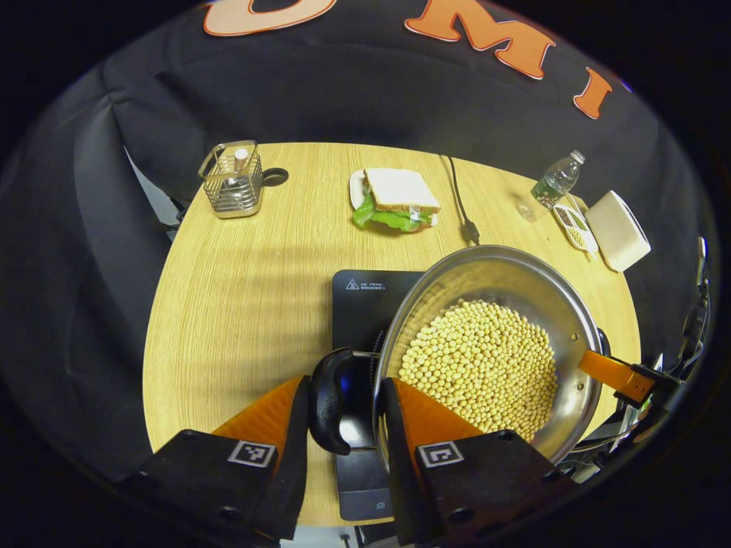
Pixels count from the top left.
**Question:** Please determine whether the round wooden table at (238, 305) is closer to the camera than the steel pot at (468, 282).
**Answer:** No.

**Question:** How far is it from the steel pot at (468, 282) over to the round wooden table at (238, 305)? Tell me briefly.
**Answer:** Looks like 266 millimetres.

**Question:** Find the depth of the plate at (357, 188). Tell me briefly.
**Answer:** Its depth is about 397 millimetres.

